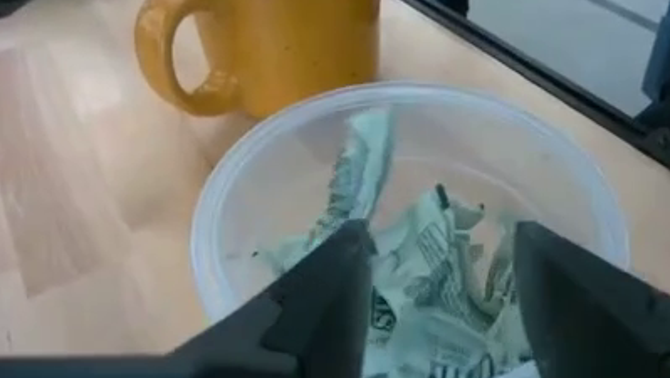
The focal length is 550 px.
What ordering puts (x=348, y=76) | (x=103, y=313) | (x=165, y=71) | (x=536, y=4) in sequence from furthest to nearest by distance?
(x=536, y=4) → (x=348, y=76) → (x=165, y=71) → (x=103, y=313)

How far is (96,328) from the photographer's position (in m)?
0.218

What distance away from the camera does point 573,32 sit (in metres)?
1.758

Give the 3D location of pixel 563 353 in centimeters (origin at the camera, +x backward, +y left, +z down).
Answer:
(-8.1, -3.5, 2.5)

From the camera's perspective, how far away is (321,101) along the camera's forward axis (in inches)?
6.60

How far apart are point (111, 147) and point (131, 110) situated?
0.031 m

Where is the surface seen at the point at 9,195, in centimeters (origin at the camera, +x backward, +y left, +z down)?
(-27.2, 15.2, 0.2)

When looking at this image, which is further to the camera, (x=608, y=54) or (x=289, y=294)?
(x=608, y=54)

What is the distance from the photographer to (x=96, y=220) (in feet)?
0.844

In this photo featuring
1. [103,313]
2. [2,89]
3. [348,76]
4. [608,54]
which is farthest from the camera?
[608,54]

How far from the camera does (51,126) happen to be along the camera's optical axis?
1.010 ft

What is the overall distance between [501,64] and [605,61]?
5.062 ft

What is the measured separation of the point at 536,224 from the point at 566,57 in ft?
5.758

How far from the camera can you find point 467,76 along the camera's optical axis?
12.60 inches

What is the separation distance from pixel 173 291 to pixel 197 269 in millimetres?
106

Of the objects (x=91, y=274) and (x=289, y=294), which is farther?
(x=91, y=274)

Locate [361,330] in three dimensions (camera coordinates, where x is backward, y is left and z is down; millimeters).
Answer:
(-93, -5, 24)

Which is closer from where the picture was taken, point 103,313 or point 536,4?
point 103,313

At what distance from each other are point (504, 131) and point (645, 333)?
10.8 cm

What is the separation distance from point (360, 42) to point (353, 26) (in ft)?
0.042

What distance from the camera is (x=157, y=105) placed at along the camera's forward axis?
0.317 meters

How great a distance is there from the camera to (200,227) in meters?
0.137

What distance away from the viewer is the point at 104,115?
31.3cm
